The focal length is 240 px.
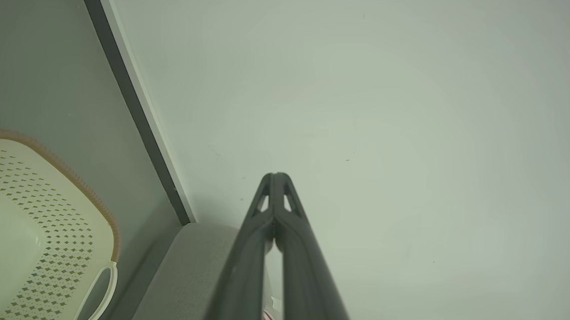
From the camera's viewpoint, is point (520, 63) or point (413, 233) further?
point (413, 233)

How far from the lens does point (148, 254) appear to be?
26.72 inches

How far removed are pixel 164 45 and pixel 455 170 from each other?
2.618 feet

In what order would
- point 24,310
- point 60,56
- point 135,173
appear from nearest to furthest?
point 24,310 < point 60,56 < point 135,173

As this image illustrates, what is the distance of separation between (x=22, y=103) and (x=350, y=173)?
743 millimetres

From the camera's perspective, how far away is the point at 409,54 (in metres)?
0.551

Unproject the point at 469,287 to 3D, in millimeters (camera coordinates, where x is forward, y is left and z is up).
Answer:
(830, -649, -451)

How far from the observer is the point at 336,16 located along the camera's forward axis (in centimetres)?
51.9

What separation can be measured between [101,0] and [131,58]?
0.124 m

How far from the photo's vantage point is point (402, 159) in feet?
2.212

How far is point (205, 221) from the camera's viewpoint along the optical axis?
2.638 ft

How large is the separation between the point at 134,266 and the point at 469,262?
1.037 metres

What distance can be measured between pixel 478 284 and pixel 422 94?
0.722 metres

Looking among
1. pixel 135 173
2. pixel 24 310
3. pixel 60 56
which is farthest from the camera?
pixel 135 173

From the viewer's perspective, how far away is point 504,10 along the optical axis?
50.0cm

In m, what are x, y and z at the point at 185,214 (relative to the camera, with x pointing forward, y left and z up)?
(0.790, 0.334, -0.185)

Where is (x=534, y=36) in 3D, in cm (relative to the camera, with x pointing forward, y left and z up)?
(52.0, -53.6, 26.7)

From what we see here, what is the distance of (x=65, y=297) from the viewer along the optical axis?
0.357 metres

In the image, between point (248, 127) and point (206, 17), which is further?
point (248, 127)

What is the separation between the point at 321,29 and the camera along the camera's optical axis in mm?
530

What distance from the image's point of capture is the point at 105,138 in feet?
1.882

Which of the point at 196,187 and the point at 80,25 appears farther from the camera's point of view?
the point at 196,187

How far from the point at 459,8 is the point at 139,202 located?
0.908m
